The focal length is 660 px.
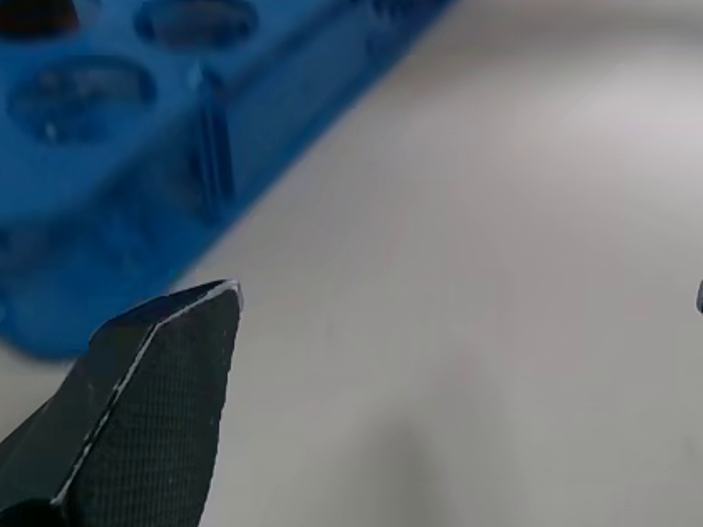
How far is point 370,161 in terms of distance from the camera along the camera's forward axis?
192mm

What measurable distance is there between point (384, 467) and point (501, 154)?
10.5 cm

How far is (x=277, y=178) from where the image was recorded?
185mm

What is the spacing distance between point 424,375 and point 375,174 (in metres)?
0.07

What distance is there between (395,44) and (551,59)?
0.06m

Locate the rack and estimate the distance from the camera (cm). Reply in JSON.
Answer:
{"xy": [76, 159], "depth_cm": 12.7}

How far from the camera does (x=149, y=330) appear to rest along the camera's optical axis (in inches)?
2.96

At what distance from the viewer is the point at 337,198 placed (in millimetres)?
182

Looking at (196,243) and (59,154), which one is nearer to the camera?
(59,154)

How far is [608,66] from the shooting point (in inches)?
9.00

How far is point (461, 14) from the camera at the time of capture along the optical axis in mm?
246

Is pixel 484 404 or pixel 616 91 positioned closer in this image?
pixel 484 404

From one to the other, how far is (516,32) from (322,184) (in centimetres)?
10.9

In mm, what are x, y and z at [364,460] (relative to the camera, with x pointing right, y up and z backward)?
(3, -39, -133)

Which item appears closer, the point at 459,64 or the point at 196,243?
the point at 196,243

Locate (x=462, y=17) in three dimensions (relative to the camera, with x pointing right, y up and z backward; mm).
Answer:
(42, 93, -244)

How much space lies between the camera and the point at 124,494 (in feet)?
0.22

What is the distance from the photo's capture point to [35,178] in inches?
4.87
